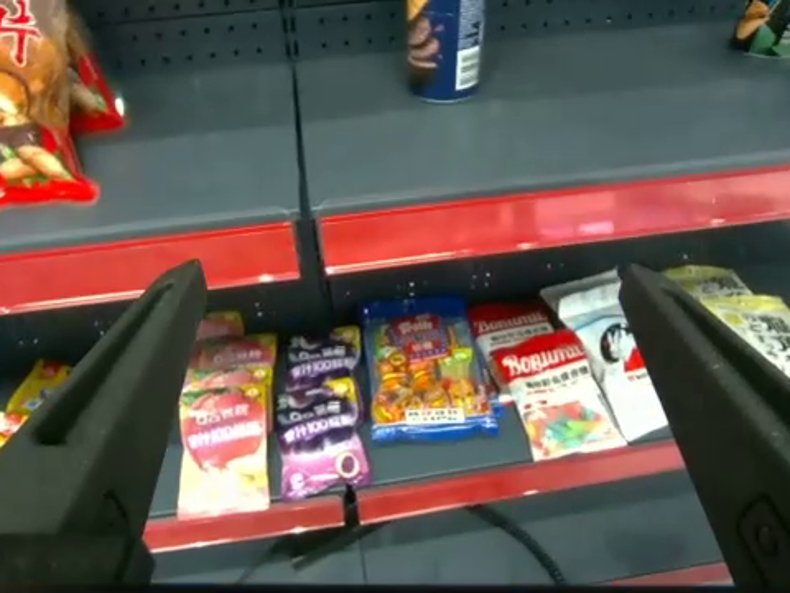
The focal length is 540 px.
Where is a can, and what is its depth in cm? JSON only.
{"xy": [448, 79], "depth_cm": 47.4}
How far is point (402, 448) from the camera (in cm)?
69.3
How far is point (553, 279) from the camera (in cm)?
87.7
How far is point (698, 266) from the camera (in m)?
0.903
